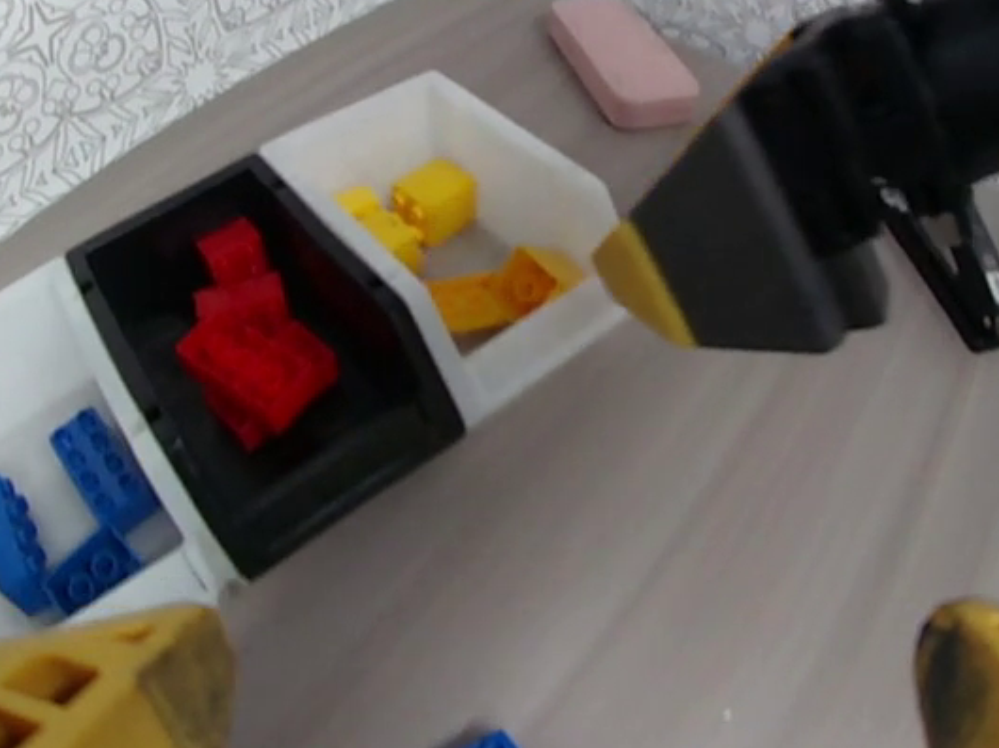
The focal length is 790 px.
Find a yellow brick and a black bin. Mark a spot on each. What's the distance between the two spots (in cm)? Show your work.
Yellow brick: pixel (436, 196), depth: about 44.1 cm
Black bin: pixel (389, 417), depth: about 32.5 cm
Offset in the image plane: about 10.5 cm
Depth offset = 44.1 - 32.5 = 11.6 cm
Straight-line distance = sqrt(offset in the image plane^2 + depth offset^2) = sqrt(10.5^2 + 11.6^2) = 15.6 cm
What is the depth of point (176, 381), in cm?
37.4
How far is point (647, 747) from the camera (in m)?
0.272
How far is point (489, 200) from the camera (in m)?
0.459
